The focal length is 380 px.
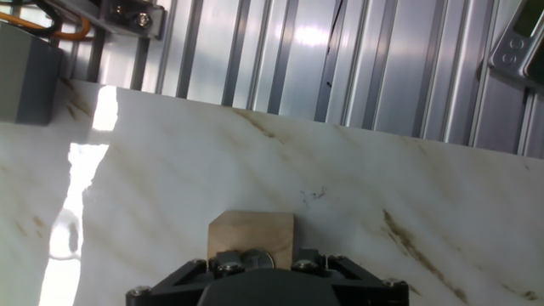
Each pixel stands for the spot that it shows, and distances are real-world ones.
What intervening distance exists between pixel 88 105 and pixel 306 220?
0.21 m

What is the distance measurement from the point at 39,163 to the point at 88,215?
0.06 m

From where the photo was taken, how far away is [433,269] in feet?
1.02

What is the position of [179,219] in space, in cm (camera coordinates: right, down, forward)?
(-8.0, 6.0, 32.6)

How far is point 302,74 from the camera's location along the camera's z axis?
323 mm

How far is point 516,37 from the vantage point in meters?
0.30

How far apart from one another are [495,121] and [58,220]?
14.76 inches

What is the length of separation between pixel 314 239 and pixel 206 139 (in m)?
0.12

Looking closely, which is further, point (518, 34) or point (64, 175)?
point (64, 175)

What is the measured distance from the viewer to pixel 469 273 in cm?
30.8

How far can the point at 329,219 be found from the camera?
317mm

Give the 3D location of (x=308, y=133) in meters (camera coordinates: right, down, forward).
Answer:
(0.028, -0.014, 0.319)

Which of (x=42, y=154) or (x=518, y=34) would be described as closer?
(x=518, y=34)

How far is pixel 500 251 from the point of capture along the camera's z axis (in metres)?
0.31

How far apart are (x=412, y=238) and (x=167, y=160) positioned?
8.40 inches

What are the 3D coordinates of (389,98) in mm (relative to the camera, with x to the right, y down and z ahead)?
(95, -42, 317)

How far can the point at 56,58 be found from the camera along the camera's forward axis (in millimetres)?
329

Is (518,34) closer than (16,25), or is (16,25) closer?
(518,34)

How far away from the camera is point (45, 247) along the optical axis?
0.33 m

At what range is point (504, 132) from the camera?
310 mm

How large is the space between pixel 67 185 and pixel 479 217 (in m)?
0.34
